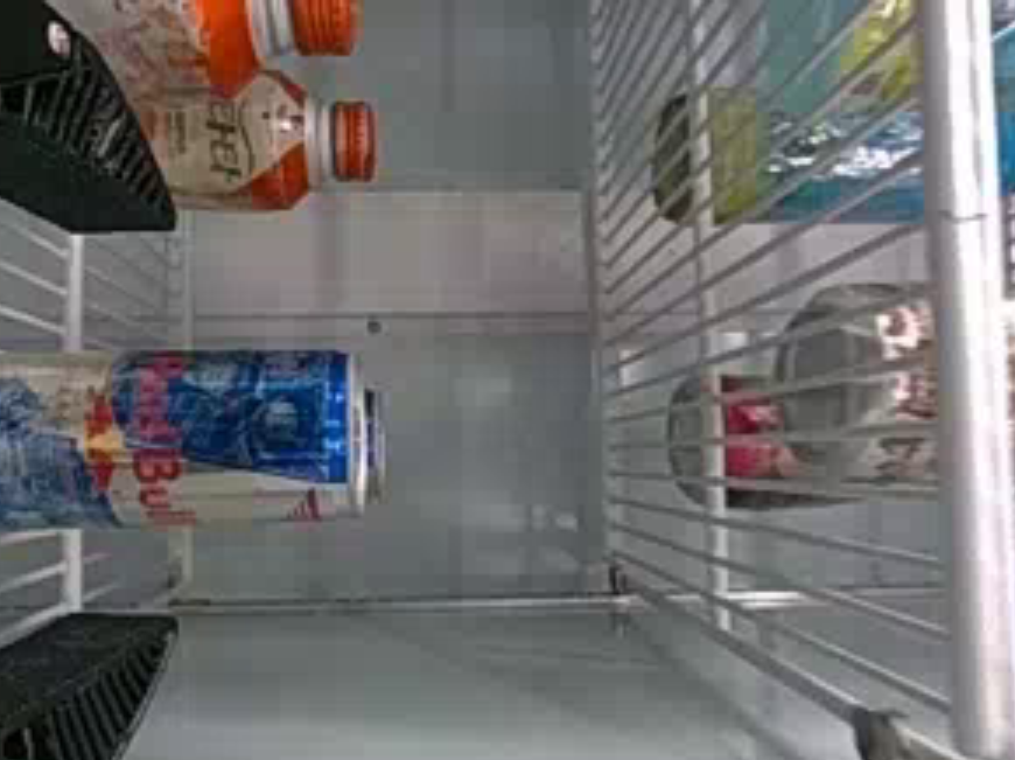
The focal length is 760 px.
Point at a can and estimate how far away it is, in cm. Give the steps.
Position in the image: (152, 439)
Endpoints: (117, 355), (121, 527)
Apparent span = sqrt((121 - 117)**2 + (527 - 355)**2) = 172 px
Actual span ~ 5.0 cm
Distance from the camera = focal length * actual span / apparent span = 760 * 5.0 / 172 = 22.1 cm
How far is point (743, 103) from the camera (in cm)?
32.0
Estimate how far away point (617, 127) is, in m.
0.47
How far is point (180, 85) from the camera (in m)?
0.24
